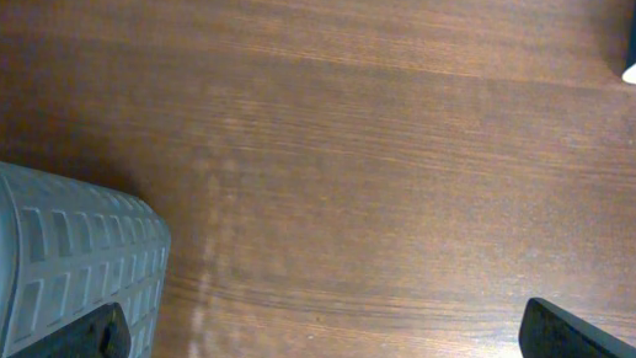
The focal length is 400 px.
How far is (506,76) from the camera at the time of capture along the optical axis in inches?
16.87

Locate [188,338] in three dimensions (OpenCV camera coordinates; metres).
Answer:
(-0.137, 0.170, 0.425)

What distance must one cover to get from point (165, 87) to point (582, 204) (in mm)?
469

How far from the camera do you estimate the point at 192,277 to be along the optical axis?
42.9 centimetres

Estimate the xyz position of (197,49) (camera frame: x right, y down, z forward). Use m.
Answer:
(-0.135, -0.144, 0.450)

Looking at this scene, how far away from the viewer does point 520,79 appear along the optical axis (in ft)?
1.403

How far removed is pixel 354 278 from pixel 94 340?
35.5 cm

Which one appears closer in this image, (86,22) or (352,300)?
(352,300)

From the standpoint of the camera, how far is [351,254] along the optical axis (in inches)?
16.62

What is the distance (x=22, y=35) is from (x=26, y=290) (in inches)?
15.64

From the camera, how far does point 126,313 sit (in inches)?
12.85

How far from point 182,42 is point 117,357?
42.2 cm

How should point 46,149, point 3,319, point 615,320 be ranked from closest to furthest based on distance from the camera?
point 3,319, point 615,320, point 46,149

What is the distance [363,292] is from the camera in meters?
0.418

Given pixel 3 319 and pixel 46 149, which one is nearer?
pixel 3 319

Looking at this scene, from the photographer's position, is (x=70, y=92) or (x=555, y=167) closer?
(x=555, y=167)

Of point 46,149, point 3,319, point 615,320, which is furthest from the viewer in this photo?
point 46,149

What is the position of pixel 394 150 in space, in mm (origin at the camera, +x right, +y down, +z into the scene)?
(82, -30, 429)

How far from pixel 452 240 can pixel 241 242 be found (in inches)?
8.79

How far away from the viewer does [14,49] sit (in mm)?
462

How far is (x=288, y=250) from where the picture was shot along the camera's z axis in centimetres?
42.6

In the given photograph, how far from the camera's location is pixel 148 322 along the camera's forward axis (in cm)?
40.0

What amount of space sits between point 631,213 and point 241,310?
0.425 metres
